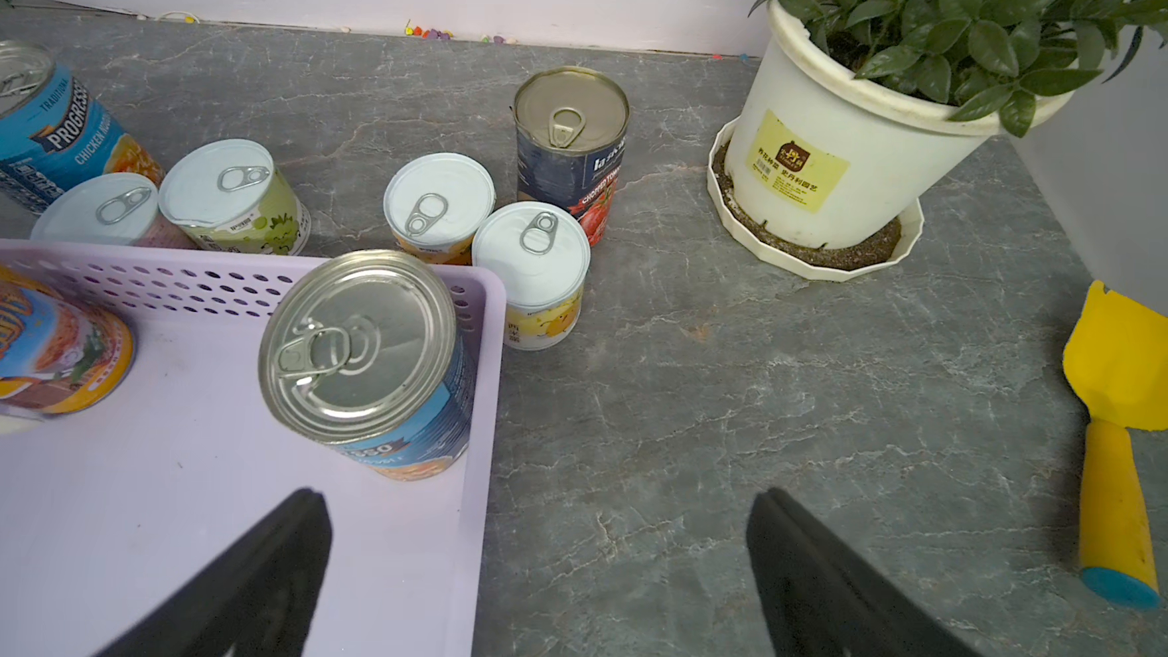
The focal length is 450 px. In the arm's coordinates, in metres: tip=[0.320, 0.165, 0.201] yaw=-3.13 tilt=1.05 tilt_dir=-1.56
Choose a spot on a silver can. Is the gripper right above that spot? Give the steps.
Silver can: at (365, 367)
Going straight down, the gripper lands at: (537, 557)
Gap right in the picture ≈ -0.075 m
Gap up in the picture ≈ 0.061 m
Picture right, in the arm's axes = (cos(yaw), sin(yaw)) = (cos(-3.13), sin(-3.13)) = (-1.000, -0.012)
Picture up, in the arm's axes = (-sin(yaw), cos(yaw)) = (0.012, -1.000)
Move = gap right × picture right + gap up × picture up = -0.075 × (-1.000, -0.012) + 0.061 × (0.012, -1.000) = (0.076, -0.060) m
New position = tip + move = (0.320, 0.165) + (0.076, -0.060) = (0.396, 0.105) m
Distance to move = √(0.076² + (-0.060)²) = 0.097 m
Lined up (within 0.02 m)? 0.097 ≥ 0.02, so no
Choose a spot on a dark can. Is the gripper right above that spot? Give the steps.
Dark can: at (568, 104)
Going straight down, the gripper lands at: (537, 557)
Gap right in the picture ≈ 0.019 m
Gap up in the picture ≈ 0.227 m
Picture right, in the arm's axes = (cos(yaw), sin(yaw)) = (cos(-3.13), sin(-3.13)) = (-1.000, -0.012)
Picture up, in the arm's axes = (-sin(yaw), cos(yaw)) = (0.012, -1.000)
Move = gap right × picture right + gap up × picture up = 0.019 × (-1.000, -0.012) + 0.227 × (0.012, -1.000) = (-0.016, -0.227) m
New position = tip + move = (0.320, 0.165) + (-0.016, -0.227) = (0.304, -0.062) m
Distance to move = √((-0.016)² + (-0.227)²) = 0.228 m
Lined up (within 0.02 m)? 0.228 ≥ 0.02, so no
